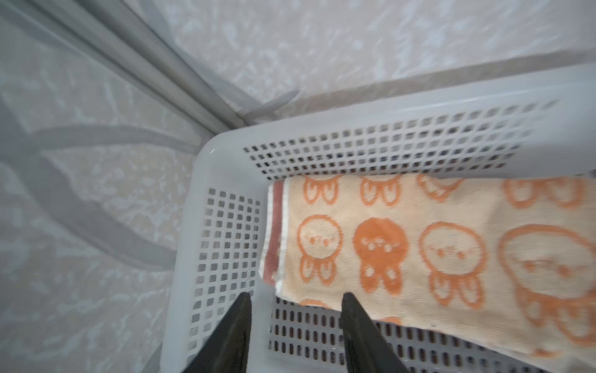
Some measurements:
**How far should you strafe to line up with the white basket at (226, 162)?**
For the white basket at (226, 162): 0.07 metres left.

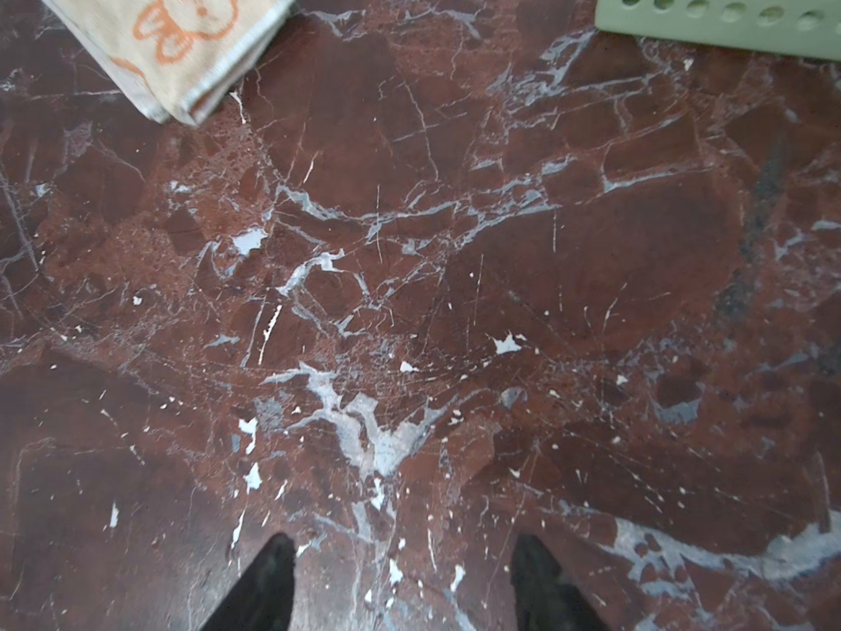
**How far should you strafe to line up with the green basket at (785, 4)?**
For the green basket at (785, 4): 0.17 metres right.

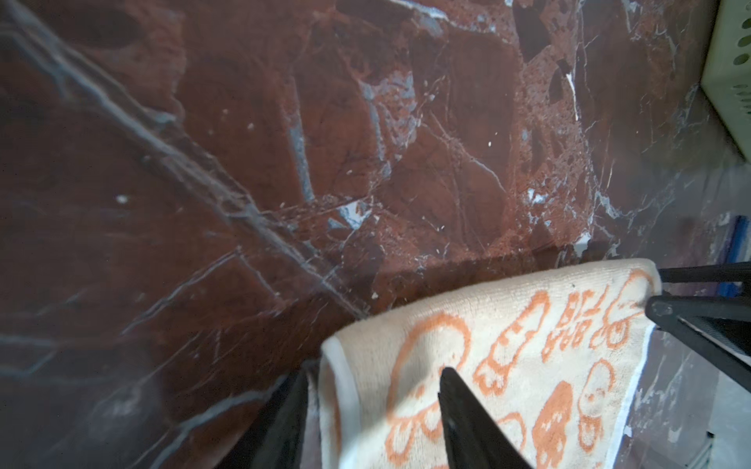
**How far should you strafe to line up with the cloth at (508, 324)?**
For the cloth at (508, 324): 0.07 metres right.

